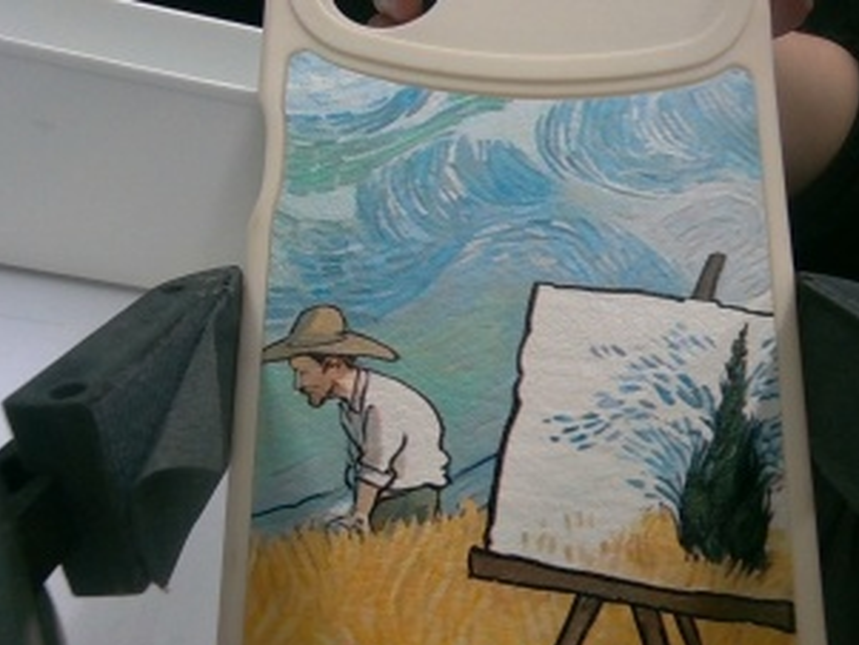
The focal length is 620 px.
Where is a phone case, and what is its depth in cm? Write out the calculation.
Pixel: (520, 495)
Edge pixels: (244, 342), (794, 342)
Apparent size = 794 - 244 = 550 px
Actual size ≈ 7.6 cm
Distance from the camera = focal length · actual size / apparent size = 620 · 7.6 / 550 = 8.6 cm
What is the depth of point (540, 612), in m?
0.075
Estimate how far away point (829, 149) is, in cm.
26.7
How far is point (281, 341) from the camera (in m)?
0.084
